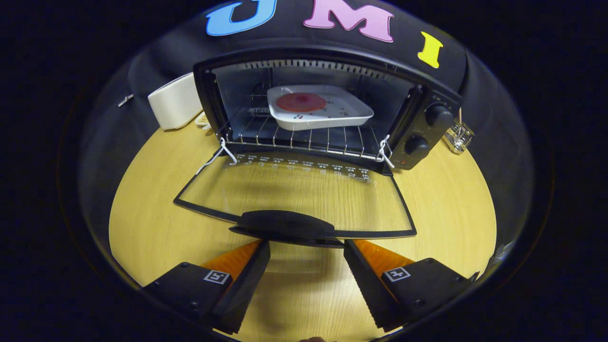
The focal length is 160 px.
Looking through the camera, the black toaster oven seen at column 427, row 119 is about 5.6in away.
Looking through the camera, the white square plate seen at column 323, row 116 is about 8.1in away.
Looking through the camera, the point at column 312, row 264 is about 6.0in away.
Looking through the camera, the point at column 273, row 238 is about 6.0in away.
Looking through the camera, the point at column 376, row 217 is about 7.5in away.
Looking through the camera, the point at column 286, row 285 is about 5.3in away.
